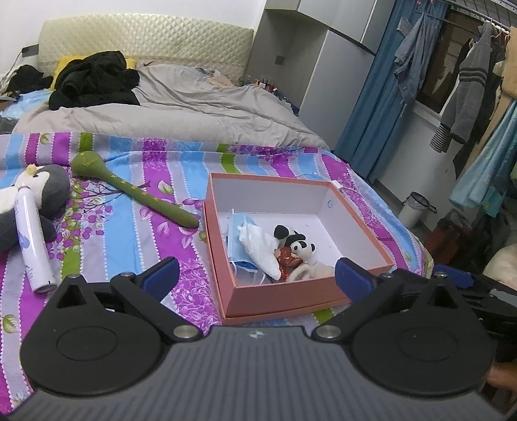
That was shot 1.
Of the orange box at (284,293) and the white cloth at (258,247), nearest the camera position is the orange box.
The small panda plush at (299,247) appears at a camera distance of 497mm.
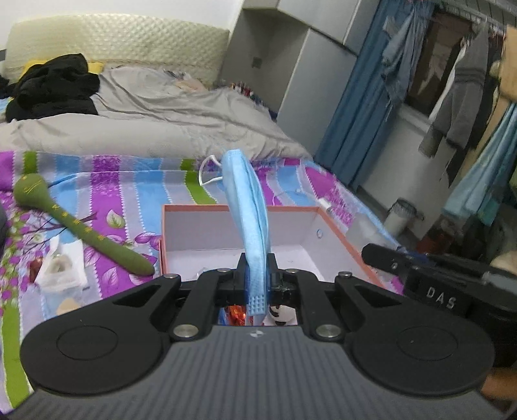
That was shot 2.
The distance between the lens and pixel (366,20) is 1624mm.
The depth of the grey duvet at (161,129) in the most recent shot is 666mm.
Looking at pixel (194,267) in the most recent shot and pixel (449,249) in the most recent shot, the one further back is pixel (449,249) in the most recent shot.
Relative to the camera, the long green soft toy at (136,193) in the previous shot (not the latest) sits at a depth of 549mm.
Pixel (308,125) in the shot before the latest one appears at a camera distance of 2176mm.
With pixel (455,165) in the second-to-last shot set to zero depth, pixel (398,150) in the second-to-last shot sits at 1054mm.
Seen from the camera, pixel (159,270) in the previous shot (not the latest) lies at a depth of 106mm.
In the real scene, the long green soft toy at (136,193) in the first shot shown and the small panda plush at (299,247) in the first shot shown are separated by 410mm, point to point.
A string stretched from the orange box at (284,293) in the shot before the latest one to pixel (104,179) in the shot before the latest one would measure 540mm.
